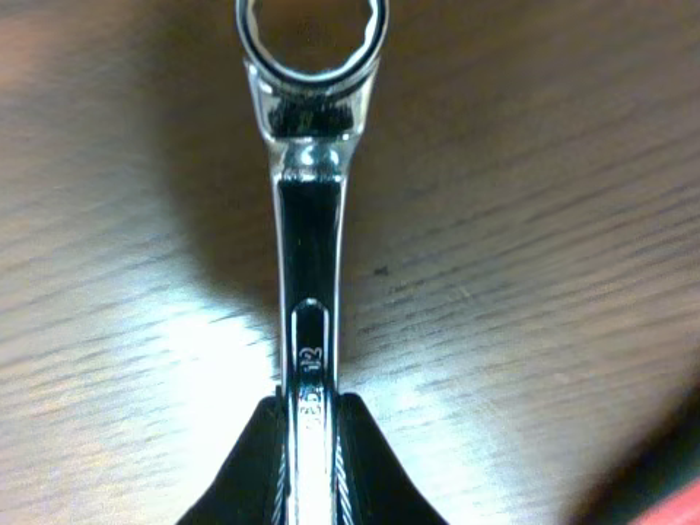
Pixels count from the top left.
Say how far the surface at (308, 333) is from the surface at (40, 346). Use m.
about 0.065 m

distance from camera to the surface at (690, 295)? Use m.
about 0.102 m

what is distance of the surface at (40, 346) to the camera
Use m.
about 0.099 m

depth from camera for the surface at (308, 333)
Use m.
about 0.079 m

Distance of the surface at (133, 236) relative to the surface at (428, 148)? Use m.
about 0.058 m

